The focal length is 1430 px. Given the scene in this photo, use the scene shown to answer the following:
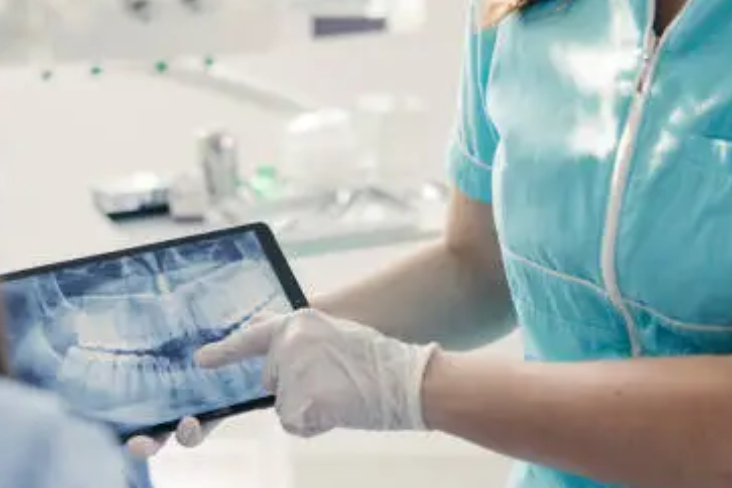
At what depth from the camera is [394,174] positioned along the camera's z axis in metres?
2.15

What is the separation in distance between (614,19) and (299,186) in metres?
0.88

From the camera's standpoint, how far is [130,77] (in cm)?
220

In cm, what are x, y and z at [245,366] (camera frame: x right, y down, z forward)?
(-10, 11, 124)

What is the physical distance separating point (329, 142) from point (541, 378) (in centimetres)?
96

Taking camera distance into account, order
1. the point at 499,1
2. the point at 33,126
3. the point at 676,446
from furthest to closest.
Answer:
the point at 33,126, the point at 499,1, the point at 676,446

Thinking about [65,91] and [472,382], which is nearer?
[472,382]

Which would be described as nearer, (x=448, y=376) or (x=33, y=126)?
(x=448, y=376)

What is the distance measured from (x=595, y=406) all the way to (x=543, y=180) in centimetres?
23

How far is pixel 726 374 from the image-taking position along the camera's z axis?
113 cm

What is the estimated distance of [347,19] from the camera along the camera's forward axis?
7.47ft

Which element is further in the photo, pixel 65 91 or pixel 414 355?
pixel 65 91

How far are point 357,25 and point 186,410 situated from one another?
1237mm

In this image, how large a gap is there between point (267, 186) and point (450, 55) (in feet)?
1.45

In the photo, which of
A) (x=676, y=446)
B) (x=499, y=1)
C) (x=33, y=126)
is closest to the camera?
(x=676, y=446)

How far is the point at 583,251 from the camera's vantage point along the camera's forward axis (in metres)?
1.24

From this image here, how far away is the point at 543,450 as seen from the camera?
1174 mm

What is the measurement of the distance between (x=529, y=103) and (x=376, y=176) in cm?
83

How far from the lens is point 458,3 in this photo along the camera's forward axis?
2338 millimetres

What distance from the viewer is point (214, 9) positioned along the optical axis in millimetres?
1925

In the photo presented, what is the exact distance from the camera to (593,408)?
115 centimetres

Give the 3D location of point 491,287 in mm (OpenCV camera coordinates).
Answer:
(129, 45, 1498)

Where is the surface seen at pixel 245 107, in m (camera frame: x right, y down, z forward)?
(-0.19, -0.22, 2.29)
